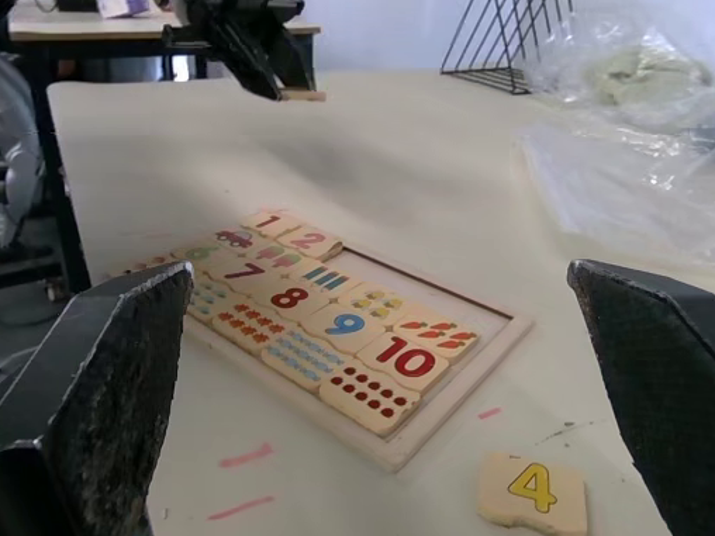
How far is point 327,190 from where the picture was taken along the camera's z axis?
1.434 feet

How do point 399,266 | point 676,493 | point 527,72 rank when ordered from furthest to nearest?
point 527,72, point 399,266, point 676,493

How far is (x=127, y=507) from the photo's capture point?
0.07 metres

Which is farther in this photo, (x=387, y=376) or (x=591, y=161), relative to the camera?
(x=591, y=161)

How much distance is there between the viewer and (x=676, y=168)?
1.597 ft

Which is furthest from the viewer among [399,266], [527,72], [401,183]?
[527,72]

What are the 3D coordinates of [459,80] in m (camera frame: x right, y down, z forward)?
(0.160, -0.294, 0.864)

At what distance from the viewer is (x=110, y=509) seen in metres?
0.07

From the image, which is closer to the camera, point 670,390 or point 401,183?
point 670,390

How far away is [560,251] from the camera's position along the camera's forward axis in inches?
14.54

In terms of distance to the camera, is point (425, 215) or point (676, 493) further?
point (425, 215)

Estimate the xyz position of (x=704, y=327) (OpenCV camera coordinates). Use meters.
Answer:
(0.044, 0.008, 0.072)

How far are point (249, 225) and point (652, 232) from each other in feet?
0.90

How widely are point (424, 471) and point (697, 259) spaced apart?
25.5cm

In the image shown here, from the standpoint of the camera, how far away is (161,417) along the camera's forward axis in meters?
0.08

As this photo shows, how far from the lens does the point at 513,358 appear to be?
10.54 inches

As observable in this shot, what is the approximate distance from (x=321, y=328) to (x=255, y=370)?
41mm

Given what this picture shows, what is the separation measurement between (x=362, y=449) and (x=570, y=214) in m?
0.26

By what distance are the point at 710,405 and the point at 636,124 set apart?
66.5 cm

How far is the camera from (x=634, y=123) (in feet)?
2.12

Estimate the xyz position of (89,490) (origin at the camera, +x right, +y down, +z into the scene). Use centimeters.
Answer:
(-3.0, 2.5, 6.1)

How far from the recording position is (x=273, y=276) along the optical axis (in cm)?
31.1

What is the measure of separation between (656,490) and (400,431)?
14.4 cm
